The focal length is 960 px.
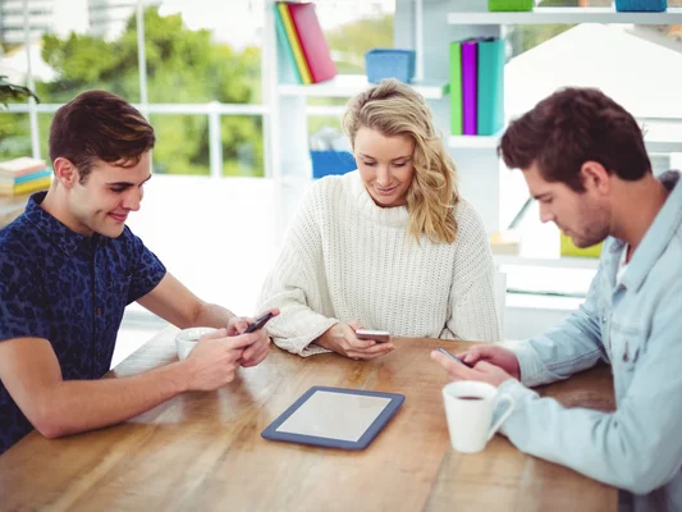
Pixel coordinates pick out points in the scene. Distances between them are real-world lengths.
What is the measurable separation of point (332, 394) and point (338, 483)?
0.35 metres

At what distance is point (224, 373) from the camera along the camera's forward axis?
1793 millimetres

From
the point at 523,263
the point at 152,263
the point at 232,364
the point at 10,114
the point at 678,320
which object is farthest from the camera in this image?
the point at 10,114

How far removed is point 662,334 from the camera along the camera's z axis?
4.83 feet

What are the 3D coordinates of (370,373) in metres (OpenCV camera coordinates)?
(0.06, 0.24, 1.94)

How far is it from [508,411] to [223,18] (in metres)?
4.72

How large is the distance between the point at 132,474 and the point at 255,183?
5.23 meters

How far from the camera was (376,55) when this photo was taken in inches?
141

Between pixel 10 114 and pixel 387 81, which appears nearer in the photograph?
pixel 387 81

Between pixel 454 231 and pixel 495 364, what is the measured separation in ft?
1.92

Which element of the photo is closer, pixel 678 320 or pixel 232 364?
pixel 678 320

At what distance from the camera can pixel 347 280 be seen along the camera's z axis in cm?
245

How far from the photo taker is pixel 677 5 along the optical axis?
3554mm

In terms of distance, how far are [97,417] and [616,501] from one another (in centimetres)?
87

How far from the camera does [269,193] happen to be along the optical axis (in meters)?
6.18

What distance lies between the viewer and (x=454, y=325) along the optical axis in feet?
7.89

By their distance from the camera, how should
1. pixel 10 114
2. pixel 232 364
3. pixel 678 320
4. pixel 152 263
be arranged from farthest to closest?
pixel 10 114 → pixel 152 263 → pixel 232 364 → pixel 678 320

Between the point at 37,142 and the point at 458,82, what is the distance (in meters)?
2.36

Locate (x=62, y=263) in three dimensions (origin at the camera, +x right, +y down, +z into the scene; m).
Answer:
(-0.56, 0.01, 1.91)

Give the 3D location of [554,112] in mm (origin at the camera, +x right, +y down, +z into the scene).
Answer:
(353, -238, 1577)

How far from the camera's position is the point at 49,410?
5.36 ft

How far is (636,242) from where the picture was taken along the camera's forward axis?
166 cm

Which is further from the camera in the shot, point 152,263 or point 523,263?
point 523,263
